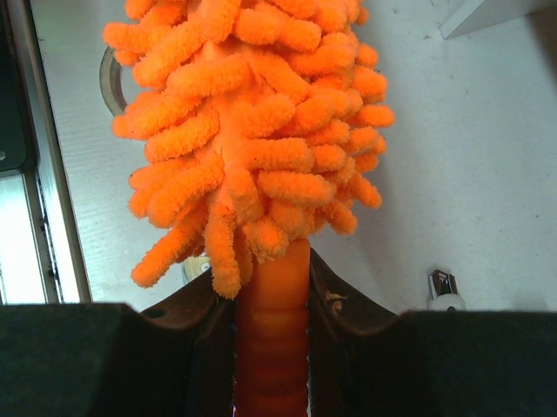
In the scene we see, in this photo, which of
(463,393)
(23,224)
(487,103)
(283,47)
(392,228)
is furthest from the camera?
(487,103)

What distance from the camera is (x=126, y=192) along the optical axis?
0.224 metres

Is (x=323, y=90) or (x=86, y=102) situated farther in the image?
(x=86, y=102)

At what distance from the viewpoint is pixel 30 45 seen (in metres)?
0.227

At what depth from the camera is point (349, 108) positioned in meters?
0.095

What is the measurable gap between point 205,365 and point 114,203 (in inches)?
7.31

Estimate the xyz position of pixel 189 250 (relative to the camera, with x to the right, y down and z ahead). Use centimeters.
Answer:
(-2.5, 1.1, 9.9)

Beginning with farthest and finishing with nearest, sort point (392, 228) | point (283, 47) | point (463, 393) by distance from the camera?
point (392, 228), point (283, 47), point (463, 393)

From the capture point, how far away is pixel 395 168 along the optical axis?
0.264 m

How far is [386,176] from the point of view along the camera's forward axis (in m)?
0.261

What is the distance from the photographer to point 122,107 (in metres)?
0.229

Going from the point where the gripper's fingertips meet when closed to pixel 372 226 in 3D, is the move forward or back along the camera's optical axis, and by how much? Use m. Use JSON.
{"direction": "forward", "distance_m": 0.103}

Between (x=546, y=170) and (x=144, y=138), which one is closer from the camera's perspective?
(x=144, y=138)

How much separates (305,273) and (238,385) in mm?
41

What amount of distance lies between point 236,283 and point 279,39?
0.209ft

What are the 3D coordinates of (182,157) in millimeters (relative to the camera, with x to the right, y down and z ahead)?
(-27, -15, 97)

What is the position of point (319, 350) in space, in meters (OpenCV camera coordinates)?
(0.010, 0.032, 0.080)

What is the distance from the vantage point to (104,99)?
0.736 ft

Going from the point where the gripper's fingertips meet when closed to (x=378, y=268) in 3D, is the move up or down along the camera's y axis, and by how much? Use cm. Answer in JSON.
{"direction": "down", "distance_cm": 2.3}

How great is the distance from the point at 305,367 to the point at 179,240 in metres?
0.056

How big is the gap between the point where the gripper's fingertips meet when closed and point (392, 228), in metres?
0.137

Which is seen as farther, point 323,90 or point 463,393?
point 323,90

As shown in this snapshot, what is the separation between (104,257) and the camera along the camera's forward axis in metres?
0.216

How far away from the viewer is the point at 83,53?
234mm

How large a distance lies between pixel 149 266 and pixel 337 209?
0.189ft

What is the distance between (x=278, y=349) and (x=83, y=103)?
0.213 metres

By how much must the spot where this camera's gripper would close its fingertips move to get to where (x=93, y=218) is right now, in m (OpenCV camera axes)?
(-0.116, -0.013, 0.069)
